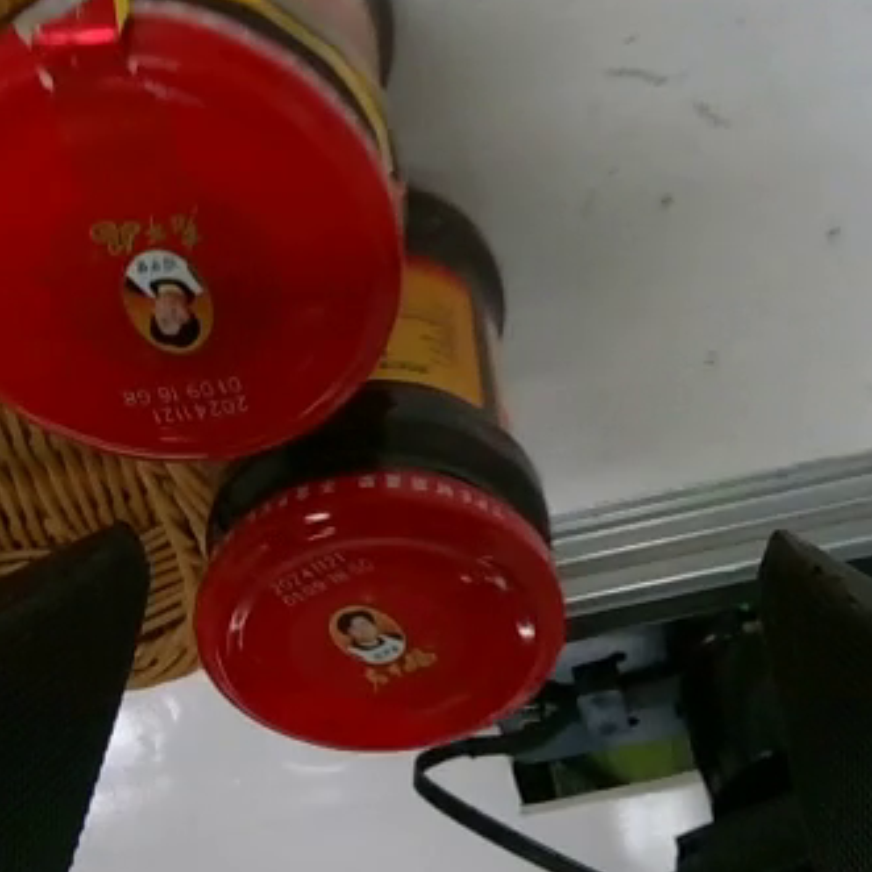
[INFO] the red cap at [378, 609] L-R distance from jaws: 13 millimetres left
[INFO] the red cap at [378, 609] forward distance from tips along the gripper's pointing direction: 7 millimetres
